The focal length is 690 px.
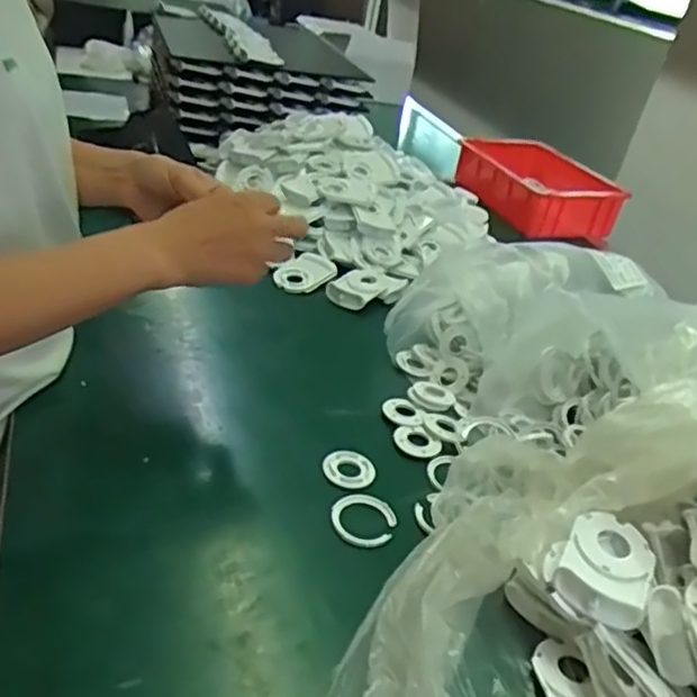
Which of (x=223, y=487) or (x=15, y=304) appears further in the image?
(x=223, y=487)

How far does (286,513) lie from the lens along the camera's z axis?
54.6 centimetres

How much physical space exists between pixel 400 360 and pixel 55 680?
1.554 ft

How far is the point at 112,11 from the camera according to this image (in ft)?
5.52

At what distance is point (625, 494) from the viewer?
0.49 metres

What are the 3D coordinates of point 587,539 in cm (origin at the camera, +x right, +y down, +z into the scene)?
(17.0, 13.6, 49.4)

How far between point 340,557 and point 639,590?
20.9 centimetres

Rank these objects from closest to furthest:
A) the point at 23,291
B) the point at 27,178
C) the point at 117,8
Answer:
the point at 23,291, the point at 27,178, the point at 117,8

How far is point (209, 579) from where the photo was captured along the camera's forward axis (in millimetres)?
481

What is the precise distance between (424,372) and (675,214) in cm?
148.2

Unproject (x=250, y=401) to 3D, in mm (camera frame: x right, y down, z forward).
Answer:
(-97, 52, 680)

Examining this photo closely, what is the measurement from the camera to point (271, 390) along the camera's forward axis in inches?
27.69

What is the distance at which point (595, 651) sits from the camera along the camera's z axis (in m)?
0.45

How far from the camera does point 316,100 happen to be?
1.32 metres

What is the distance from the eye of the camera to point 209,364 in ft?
2.36

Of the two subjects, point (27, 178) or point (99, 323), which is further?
point (99, 323)

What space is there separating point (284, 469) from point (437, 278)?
303 mm

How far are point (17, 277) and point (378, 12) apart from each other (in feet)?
7.61

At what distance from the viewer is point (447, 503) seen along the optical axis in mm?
567

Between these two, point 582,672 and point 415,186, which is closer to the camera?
point 582,672

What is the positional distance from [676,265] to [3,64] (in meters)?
1.93

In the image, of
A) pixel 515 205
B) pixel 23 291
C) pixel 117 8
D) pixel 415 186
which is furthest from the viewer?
pixel 117 8

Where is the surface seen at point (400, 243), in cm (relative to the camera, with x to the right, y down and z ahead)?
(7.7, -15.6, 102.6)
